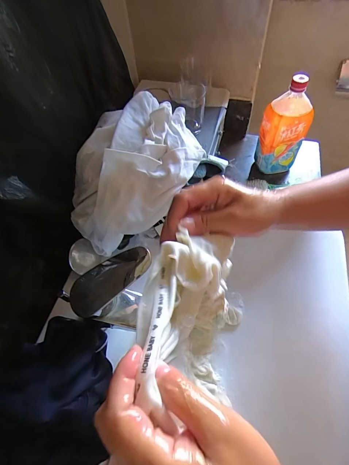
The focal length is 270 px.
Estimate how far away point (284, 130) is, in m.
0.574
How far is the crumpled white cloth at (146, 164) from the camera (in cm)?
40.9
